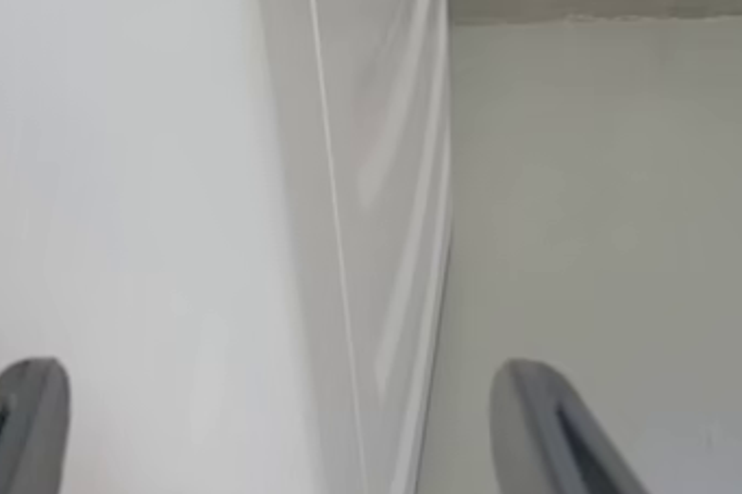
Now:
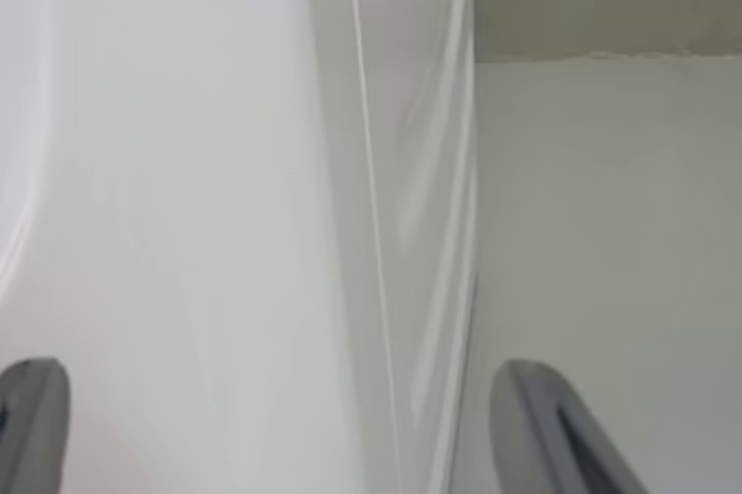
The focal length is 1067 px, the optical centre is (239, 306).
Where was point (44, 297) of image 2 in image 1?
out of view
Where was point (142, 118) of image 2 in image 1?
[69, 60]
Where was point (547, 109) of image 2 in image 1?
[524, 74]
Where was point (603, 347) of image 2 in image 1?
[579, 315]
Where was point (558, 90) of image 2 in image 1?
[536, 54]
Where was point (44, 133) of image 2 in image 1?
out of view
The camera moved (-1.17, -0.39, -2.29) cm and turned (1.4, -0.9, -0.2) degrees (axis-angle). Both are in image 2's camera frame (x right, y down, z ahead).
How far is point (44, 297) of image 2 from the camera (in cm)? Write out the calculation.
In image 1: out of view, so can't triangulate
Estimated depth: about 34.7 cm
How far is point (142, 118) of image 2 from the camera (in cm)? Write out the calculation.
In image 1: (69, 60)
Lens distortion: small
Without the rotation = (69, 60) rotated by (-1.4, 0.9, 0.2) degrees = (88, 87)
Shift in x = 88 - 142 = -54 px
Pixels from centre = 88 - 239 = -151 px
Depth = (focal length * move right - pixels from centre * move ahead) / shift = (1067 * (-1.17) - (-151) * (-2.29)) / (-54) = (-1248.39 - 345.79) / (-54) = -1594.18 / (-54) = 29.5 cm
